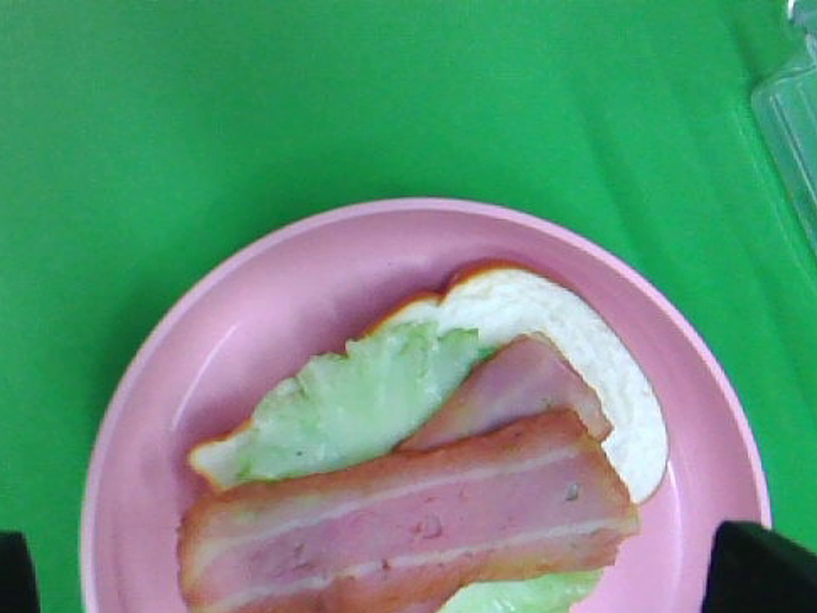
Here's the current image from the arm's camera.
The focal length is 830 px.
Where along the depth axis is the green cloth at pixel (49, 164), counting from the camera in metres? Reply in plain English.
0.273 meters from the camera.
Tell me the width of the bacon strip at pixel (526, 501) in the real world. (Unit: metres) Reply in plain English.
About 0.043 meters.
Along the viewing direction, how far away is the bacon strip at pixel (526, 501) in metres? Reply in plain English.
That's 0.252 meters.
how long is the thing, the bacon strip at pixel (526, 501)
(Unit: metres) Reply in plain English.
0.134 meters end to end.
